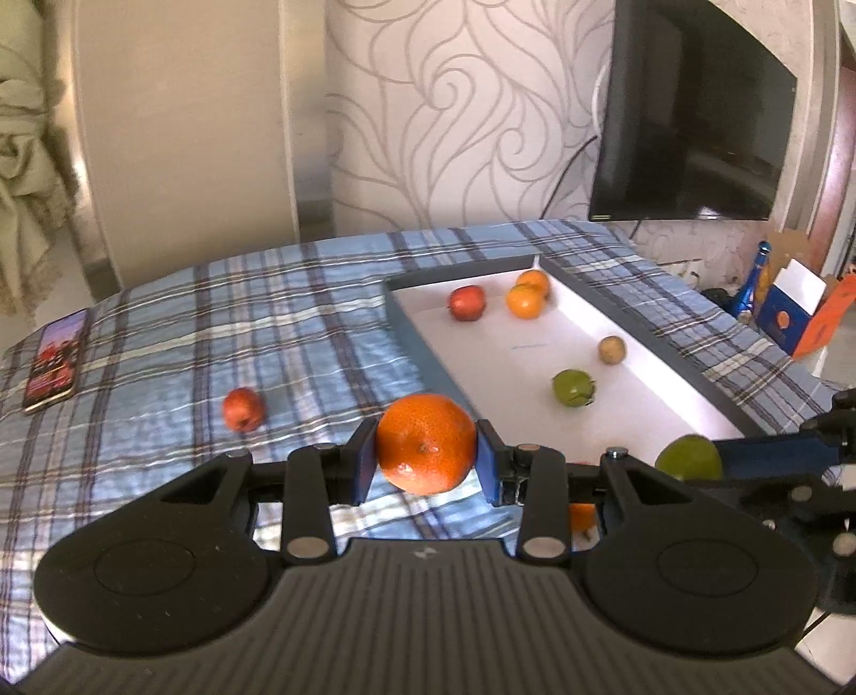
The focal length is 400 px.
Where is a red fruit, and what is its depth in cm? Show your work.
Location: (468, 302)
Edges: (448, 303), (486, 303)
Size in pixels = 486 - 448 = 38 px
Actual size ≈ 3.4 cm
Depth = focal length * actual size / size in pixels = 400 * 3.4 / 38 = 35.8 cm
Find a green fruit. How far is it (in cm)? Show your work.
Location: (572, 384)
Edges: (573, 369), (573, 407)
Size in pixels = 407 - 369 = 38 px
Actual size ≈ 2.7 cm
Depth = focal length * actual size / size in pixels = 400 * 2.7 / 38 = 28.4 cm
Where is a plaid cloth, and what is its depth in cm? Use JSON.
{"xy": [292, 324], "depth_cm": 36.0}
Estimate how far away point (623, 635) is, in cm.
3.8
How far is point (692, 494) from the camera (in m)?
0.068
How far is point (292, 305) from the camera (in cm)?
38.6
